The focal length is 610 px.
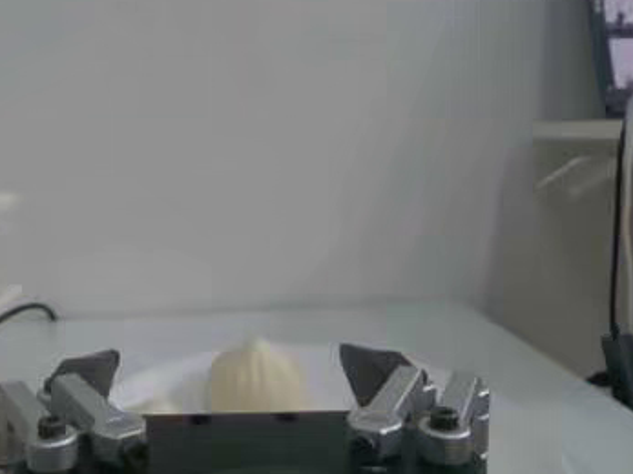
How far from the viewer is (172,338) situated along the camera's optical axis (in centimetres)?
64.6

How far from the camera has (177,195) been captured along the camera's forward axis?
0.714 m

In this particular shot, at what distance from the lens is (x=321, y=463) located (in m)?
0.143

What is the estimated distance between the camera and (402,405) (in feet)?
0.559

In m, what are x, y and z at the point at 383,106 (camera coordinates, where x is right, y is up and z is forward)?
(0.079, 0.161, 0.768)

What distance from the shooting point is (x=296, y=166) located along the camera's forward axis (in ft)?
2.459

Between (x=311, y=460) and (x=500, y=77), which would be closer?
(x=311, y=460)

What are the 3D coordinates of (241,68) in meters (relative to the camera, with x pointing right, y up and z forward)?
(-0.090, 0.200, 0.708)

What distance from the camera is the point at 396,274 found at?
81.3cm

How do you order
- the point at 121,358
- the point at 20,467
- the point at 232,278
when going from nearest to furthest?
the point at 20,467
the point at 121,358
the point at 232,278

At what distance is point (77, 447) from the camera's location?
14.1cm

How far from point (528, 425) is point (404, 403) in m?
0.350

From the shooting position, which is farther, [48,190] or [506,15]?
[506,15]

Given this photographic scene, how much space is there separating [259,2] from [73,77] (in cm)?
23.3

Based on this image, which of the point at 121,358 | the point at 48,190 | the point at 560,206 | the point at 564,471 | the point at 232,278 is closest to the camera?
the point at 564,471

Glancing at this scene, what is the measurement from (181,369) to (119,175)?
0.925 feet

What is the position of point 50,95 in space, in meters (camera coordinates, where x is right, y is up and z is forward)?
(-0.305, 0.163, 0.653)

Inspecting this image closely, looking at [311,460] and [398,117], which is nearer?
[311,460]

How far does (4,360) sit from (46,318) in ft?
0.415

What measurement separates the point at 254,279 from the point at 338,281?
109 millimetres

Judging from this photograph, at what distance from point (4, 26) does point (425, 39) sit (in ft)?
1.636

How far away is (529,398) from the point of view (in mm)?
540

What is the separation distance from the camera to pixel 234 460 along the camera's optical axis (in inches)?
5.58
